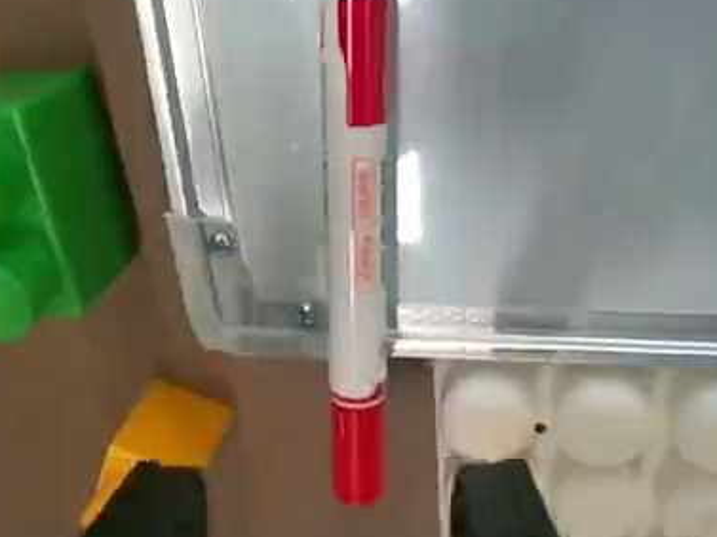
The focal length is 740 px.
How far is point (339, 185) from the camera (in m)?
0.176
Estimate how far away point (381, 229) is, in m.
0.186
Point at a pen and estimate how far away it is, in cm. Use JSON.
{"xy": [356, 2], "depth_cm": 16.0}
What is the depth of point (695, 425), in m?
0.193
